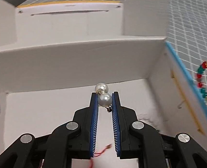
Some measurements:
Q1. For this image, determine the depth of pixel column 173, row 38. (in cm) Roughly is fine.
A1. About 49 cm.

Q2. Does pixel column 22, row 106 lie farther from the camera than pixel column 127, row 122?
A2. Yes.

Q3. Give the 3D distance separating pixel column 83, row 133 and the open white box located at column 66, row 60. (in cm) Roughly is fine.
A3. About 18 cm.

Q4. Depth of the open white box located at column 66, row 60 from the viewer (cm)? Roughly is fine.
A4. About 24 cm.

